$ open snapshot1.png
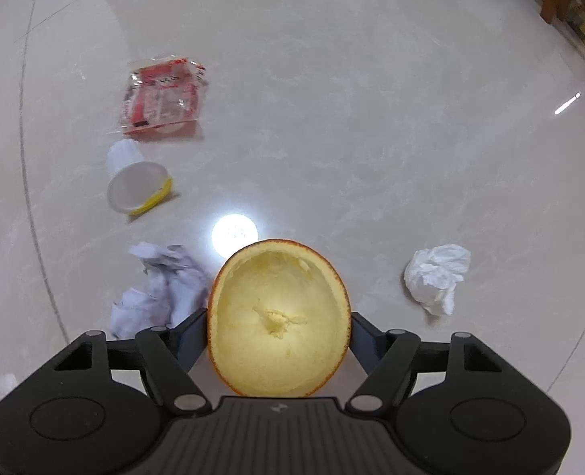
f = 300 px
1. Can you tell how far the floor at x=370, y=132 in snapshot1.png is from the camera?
Close to 23.6 centimetres.
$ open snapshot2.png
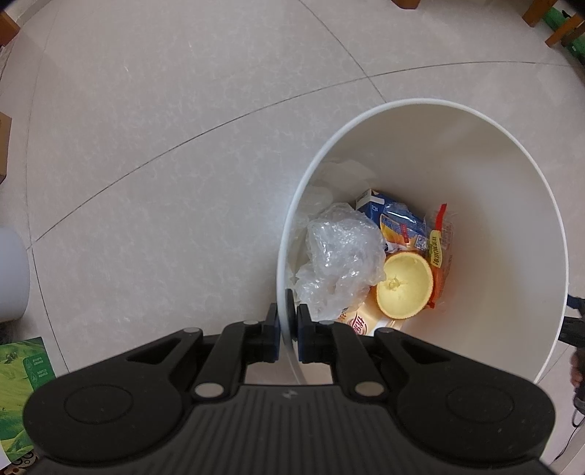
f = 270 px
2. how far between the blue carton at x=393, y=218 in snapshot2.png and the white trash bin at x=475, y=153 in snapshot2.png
Roughly 13.6 centimetres.
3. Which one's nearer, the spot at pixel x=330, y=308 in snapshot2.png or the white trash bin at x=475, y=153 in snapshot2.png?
The white trash bin at x=475, y=153 in snapshot2.png is the nearer one.
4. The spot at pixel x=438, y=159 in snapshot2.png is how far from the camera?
Its depth is about 22.0 centimetres.
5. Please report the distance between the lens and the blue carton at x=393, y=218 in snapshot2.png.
The blue carton at x=393, y=218 in snapshot2.png sits about 31.0 centimetres away.
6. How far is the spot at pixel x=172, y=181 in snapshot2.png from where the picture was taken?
41.3 centimetres or so.
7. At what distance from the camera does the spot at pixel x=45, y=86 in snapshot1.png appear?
Looks like 23.0 centimetres.
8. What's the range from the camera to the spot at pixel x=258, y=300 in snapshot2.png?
Looks like 40.2 centimetres.
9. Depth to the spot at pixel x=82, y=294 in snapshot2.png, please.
I'd estimate 39.0 centimetres.
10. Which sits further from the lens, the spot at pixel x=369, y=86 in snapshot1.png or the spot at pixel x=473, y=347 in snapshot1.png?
The spot at pixel x=369, y=86 in snapshot1.png, it's more distant.
